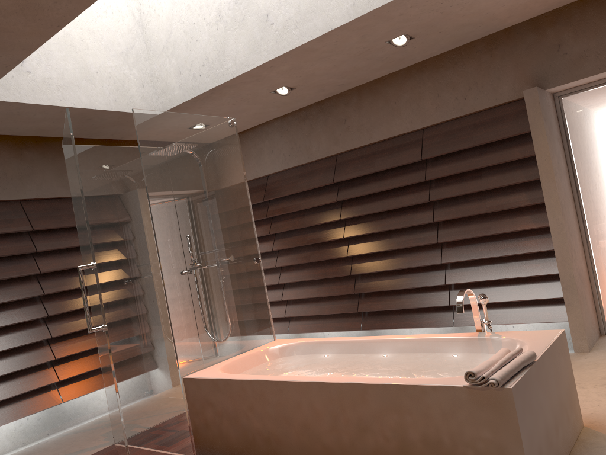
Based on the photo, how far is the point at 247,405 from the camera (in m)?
2.90

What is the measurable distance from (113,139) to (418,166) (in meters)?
3.09

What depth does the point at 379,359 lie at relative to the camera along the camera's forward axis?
3.11 metres

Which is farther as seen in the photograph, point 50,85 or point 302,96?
point 302,96

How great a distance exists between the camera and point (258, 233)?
19.8 feet

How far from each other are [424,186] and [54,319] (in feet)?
11.6

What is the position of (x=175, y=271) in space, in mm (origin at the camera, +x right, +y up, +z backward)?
(-811, -280, -3336)

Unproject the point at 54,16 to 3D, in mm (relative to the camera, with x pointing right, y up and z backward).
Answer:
(-1223, 1037, -2579)

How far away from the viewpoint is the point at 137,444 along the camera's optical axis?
367 cm

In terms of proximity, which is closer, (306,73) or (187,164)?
(187,164)

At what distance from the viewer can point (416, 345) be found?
10.2 ft

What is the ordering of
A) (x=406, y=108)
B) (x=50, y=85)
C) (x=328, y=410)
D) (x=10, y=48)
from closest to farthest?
1. (x=328, y=410)
2. (x=10, y=48)
3. (x=50, y=85)
4. (x=406, y=108)

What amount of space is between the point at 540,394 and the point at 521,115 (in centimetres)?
267

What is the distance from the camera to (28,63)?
3.76 metres

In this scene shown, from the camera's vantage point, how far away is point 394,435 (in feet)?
7.66

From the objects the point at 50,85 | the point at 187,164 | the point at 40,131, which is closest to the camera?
the point at 187,164

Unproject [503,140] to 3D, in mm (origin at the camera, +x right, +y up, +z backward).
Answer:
(1665, 718, -4348)

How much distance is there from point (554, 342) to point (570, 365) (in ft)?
0.90

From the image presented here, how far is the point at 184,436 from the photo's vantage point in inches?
144

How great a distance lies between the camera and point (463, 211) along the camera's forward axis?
4538 mm

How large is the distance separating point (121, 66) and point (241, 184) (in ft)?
5.01

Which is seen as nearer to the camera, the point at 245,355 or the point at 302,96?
the point at 245,355

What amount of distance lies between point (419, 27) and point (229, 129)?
5.03ft
